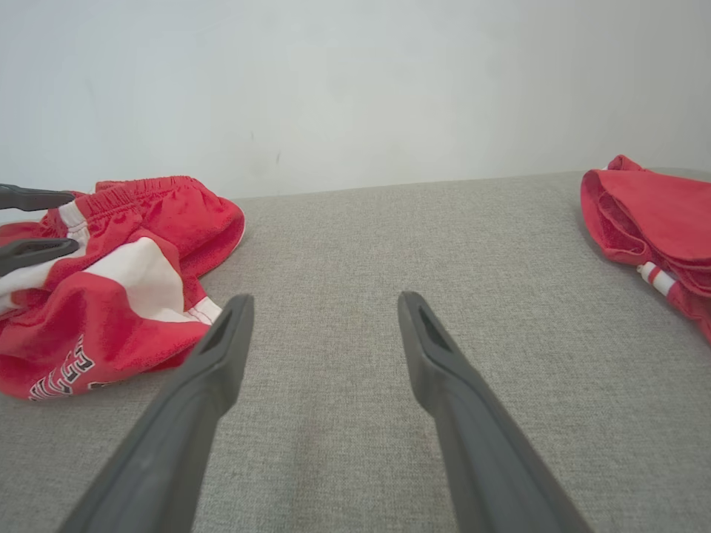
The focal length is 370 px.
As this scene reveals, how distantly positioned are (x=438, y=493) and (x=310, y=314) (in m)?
0.11

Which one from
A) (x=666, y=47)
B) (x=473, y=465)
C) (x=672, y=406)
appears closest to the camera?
(x=473, y=465)

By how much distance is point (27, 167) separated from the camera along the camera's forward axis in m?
0.58

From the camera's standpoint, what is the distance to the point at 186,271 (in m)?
0.25

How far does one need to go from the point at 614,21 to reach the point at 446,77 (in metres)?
0.19

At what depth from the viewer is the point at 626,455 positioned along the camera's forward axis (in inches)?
5.69

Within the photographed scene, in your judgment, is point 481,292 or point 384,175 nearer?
point 481,292

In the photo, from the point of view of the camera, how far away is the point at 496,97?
470mm

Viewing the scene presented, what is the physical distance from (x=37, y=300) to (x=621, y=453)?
279 mm

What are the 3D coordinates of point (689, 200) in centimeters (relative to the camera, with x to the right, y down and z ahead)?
(21.5, -4.3, 23.7)

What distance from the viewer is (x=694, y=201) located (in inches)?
9.24

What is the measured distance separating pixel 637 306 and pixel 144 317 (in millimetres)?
265

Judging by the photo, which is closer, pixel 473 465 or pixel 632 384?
pixel 473 465

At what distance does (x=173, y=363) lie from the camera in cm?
19.0

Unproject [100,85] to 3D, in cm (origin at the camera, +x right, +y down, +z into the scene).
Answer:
(-36.8, -26.2, 49.2)

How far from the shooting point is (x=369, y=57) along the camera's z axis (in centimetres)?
45.3

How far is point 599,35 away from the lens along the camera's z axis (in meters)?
0.42

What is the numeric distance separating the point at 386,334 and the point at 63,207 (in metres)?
0.21

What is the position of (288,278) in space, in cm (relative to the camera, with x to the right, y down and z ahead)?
(-4.6, 0.9, 24.8)

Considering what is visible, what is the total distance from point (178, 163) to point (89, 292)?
1.489ft

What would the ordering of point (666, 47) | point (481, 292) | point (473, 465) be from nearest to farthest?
point (473, 465)
point (481, 292)
point (666, 47)

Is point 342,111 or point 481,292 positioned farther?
point 342,111

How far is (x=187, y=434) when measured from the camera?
0.212 feet
